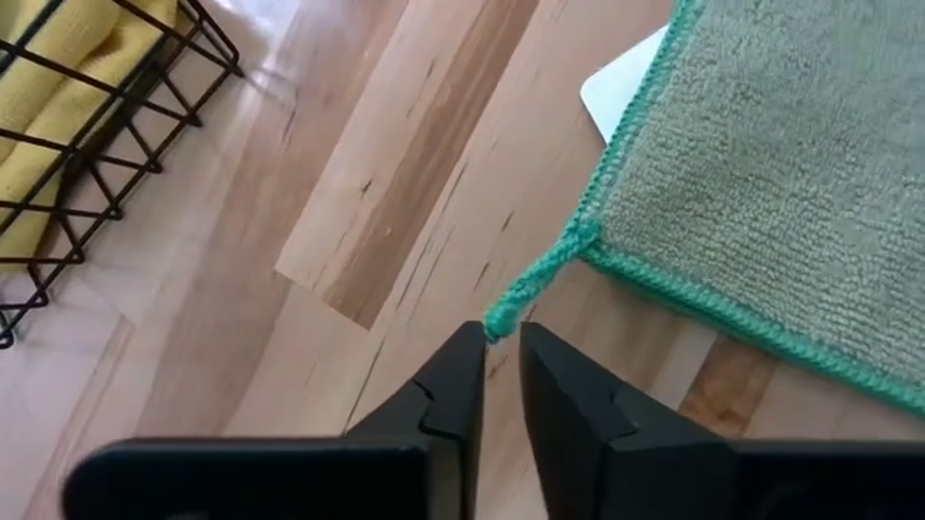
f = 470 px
Suppose the lens faces south horizontally: is the green-stitched hem at (680, 293) more to the east or west of the image centre? Answer in JSON.
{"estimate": "west"}

Suppose a fan blew on the fabric at (749, 214) from the side that faces the centre of the picture. Which way would it get pushed, right or left? Answer in JSON.
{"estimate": "right"}

